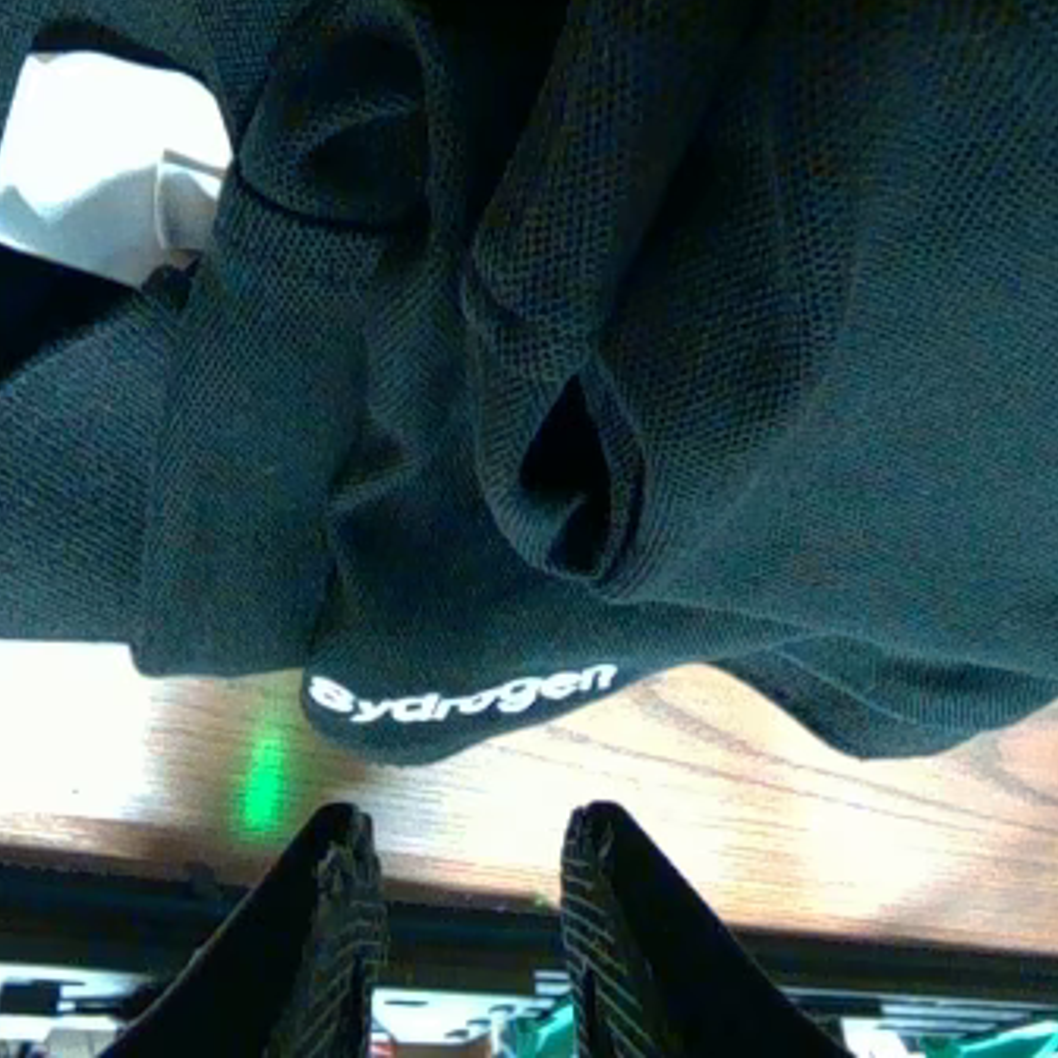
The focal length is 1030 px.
Operator: Plotting raw top-origin pixel (x, y) centers on a standard y-up chart, which point sits nearer the chart's top, the small green glow at [266, 801] or the white tag at [111, 155]?
Robot: the small green glow
Operator: Which of the white tag at [111, 155] or the small green glow at [266, 801] could the wrist camera touch with a longer straight move?
Robot: the small green glow
Operator: Rebuilding this photo as paper cutout layers, should the white tag at [111, 155] be placed in front of the small green glow at [266, 801]?
Robot: yes
Operator: If the robot turns its camera a little to the left, does the white tag at [111, 155] move toward the middle of the view?
Robot: yes
Operator: If you crop this photo a little at a time from the top edge, which of the small green glow at [266, 801] or the white tag at [111, 155] gets cut off first?
Robot: the white tag
